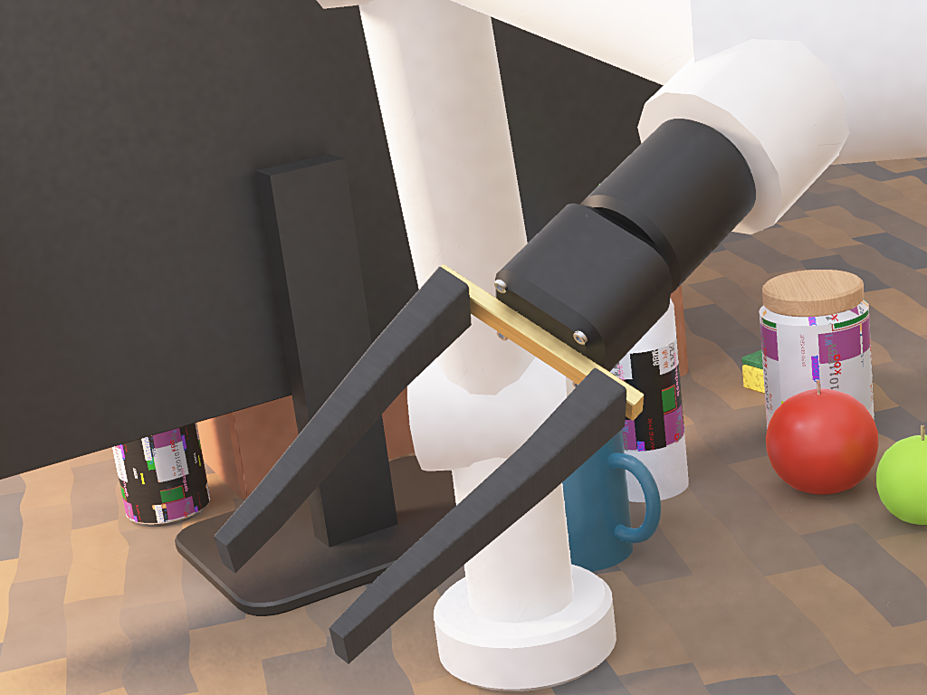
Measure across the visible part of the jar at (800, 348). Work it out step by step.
Real size ≈ 7.9 cm
Edges: (762, 351), (870, 344)
Size in pixels = √((870 - 762)² + (351 - 344)²) = 108 px
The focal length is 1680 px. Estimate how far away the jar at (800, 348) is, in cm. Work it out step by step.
Distance = focal length × real size / size in pixels = 1680 × 7.9 / 108 = 122.9 cm
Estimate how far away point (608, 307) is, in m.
0.559
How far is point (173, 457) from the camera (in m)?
1.272
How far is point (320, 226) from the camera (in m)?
1.133
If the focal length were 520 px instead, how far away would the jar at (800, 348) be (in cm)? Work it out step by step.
Distance = focal length × real size / size in pixels = 520 × 7.9 / 108 = 38.0 cm
